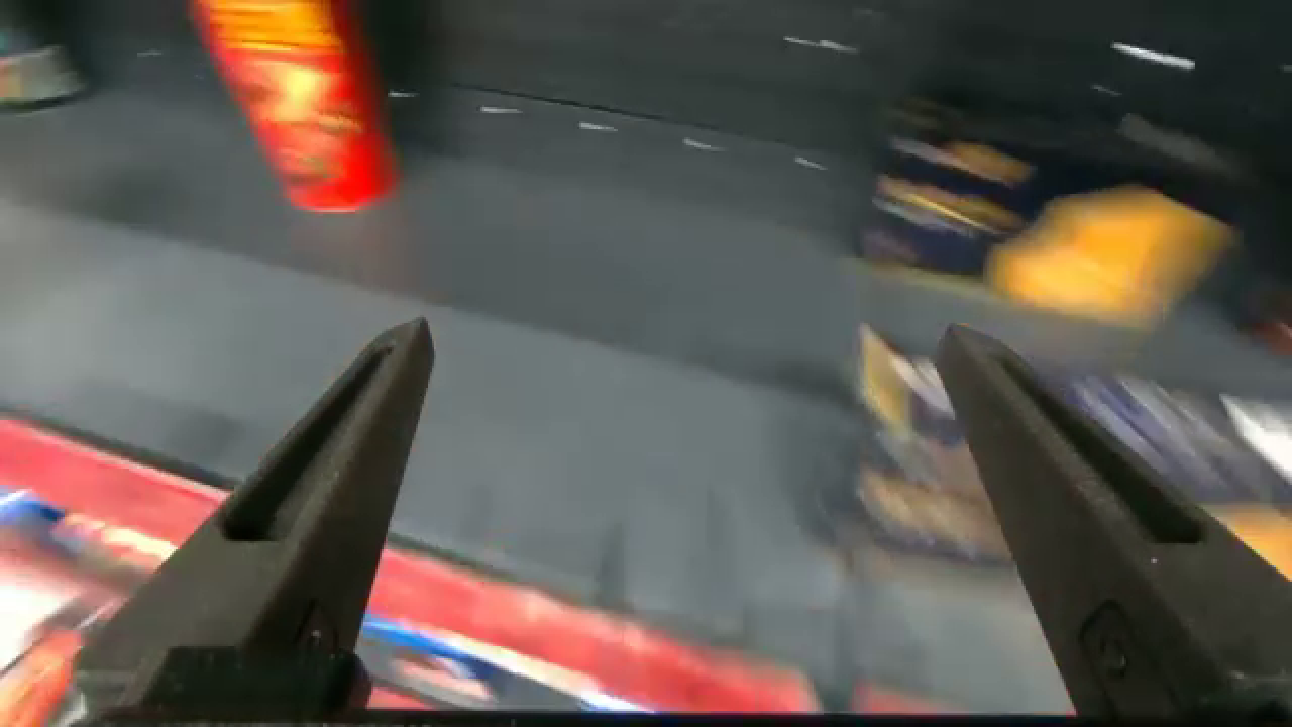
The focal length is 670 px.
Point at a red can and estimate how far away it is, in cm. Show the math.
Position in the image: (285, 43)
Edge pixels: (251, 117), (367, 59)
Span in pixels = √((367 − 251)² + (117 − 59)²) = 130 px
Actual span ≈ 8.0 cm
Depth = focal length × actual span ÷ span in pixels = 670 × 8.0 ÷ 130 = 41.2 cm
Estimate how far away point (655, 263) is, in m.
0.416
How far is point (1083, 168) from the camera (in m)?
0.379
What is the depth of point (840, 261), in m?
0.416
